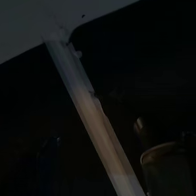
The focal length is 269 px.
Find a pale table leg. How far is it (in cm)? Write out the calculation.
Location: (99, 137)
Edges: (98, 154), (120, 144)
Apparent size = √((120 − 98)² + (154 − 144)²) = 24 px
Actual size ≈ 5.8 cm
Distance = focal length × actual size ÷ apparent size = 269 × 5.8 ÷ 24 = 65.0 cm
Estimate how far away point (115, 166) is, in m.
0.64
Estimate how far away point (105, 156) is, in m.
0.64
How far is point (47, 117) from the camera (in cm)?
65.1
